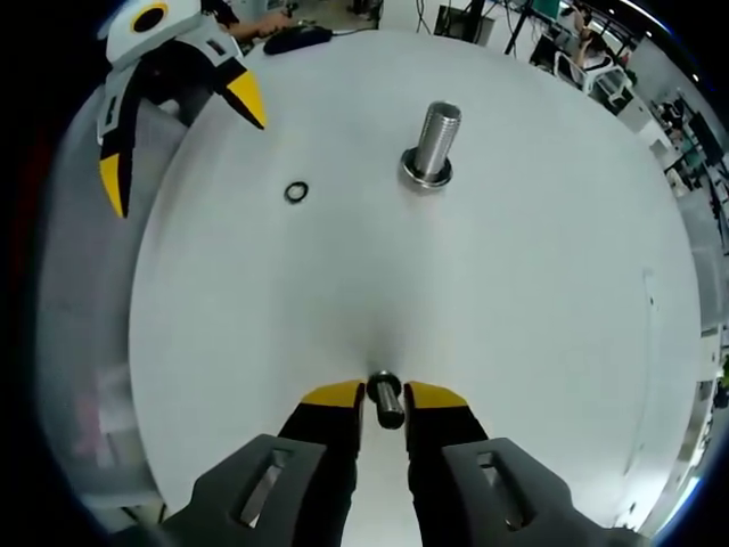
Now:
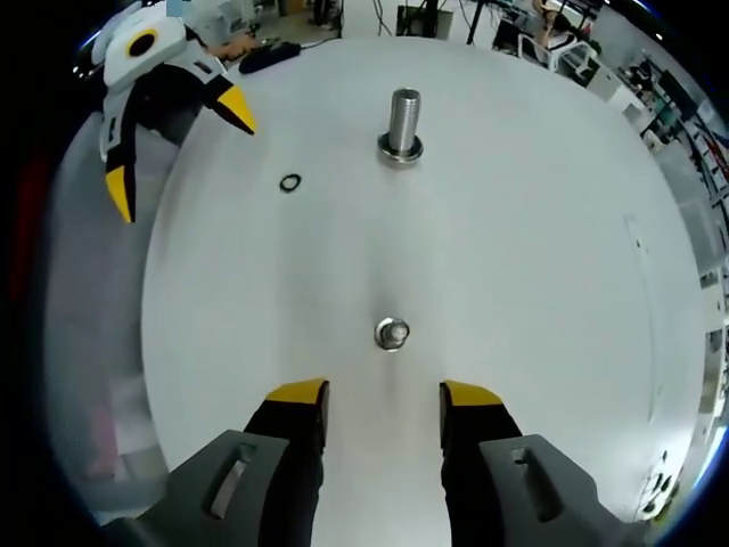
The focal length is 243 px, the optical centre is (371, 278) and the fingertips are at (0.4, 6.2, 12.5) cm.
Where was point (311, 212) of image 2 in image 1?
[317, 226]
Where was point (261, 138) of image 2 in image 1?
[272, 133]
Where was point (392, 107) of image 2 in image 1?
[425, 121]
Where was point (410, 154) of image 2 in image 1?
[437, 179]
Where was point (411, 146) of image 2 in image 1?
[440, 170]
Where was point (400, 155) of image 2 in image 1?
[425, 179]
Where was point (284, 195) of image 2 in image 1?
[289, 206]
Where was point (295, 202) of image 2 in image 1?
[301, 214]
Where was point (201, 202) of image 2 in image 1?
[199, 197]
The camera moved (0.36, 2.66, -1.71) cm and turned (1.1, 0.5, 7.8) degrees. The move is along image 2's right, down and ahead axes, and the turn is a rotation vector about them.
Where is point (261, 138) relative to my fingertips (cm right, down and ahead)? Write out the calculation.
Match in image 1: (272, 133)
Lens distortion: too large to triangulate
Depth by eye ≈ 20.2 cm
Right of the camera ≈ -11.4 cm
Down from the camera ≈ -14.5 cm
Offset = (right, down, depth) − fingertips = (-11.4, -14.5, 20.2) − (0.4, 6.2, 12.5) = (-11.8, -20.7, 7.7) cm
Is that point where the fingertips would close? no
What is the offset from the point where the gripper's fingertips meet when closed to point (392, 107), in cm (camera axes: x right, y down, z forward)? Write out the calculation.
Match in image 1: (425, 121)
Lens distortion: too large to triangulate
Depth by eye ≈ 13.7 cm
Right of the camera ≈ 1.4 cm
Down from the camera ≈ -11.8 cm
Offset = (right, down, depth) − fingertips = (1.4, -11.8, 13.7) − (0.4, 6.2, 12.5) = (1.0, -18.0, 1.2) cm
Is that point where the fingertips would close? no
